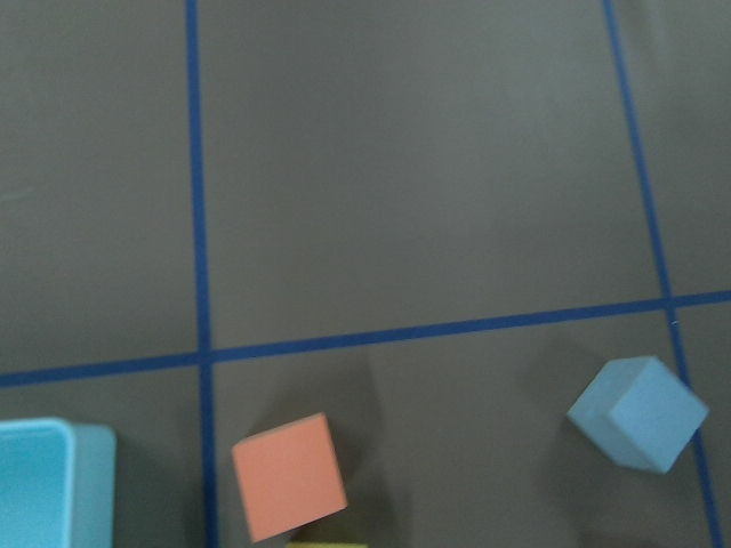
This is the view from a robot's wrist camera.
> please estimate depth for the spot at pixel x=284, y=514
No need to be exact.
Roughly 34 cm.
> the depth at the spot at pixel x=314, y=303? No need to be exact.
Roughly 43 cm from the viewpoint.
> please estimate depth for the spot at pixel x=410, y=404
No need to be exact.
It's 43 cm away.
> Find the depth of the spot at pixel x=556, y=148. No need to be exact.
Depth: 49 cm.
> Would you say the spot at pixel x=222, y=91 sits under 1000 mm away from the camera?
yes
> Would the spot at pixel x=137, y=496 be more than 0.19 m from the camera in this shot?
yes
